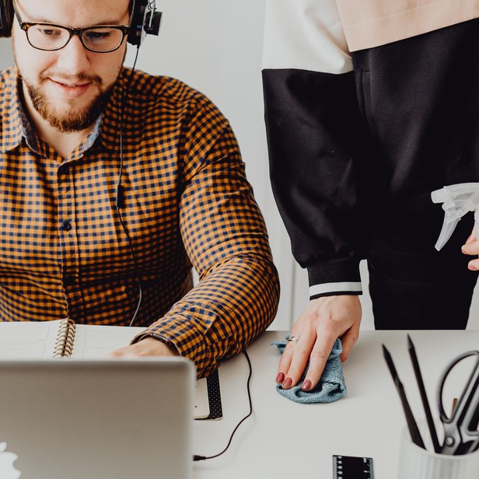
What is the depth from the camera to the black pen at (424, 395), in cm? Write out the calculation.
Opposite edges: (407, 335), (438, 453)
Physical size across the line of sight ≈ 11.5 cm
Size in pixels = sqrt((438 - 407)^2 + (453 - 335)^2) = 122 px
Focal length ≈ 720 px
Depth = focal length * physical size / size in pixels = 720 * 11.5 / 122 = 67.9 cm
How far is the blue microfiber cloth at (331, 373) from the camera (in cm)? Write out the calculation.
Opposite edges: (275, 388), (346, 388)
Physical size across the line of sight ≈ 9.7 cm
Size in pixels = 346 - 275 = 71 px
Depth = focal length * physical size / size in pixels = 720 * 9.7 / 71 = 98.4 cm
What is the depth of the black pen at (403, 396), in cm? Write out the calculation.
Opposite edges: (383, 345), (420, 447)
Physical size across the line of sight ≈ 10.4 cm
Size in pixels = sqrt((420 - 383)^2 + (447 - 345)^2) = 109 px
Depth = focal length * physical size / size in pixels = 720 * 10.4 / 109 = 68.7 cm
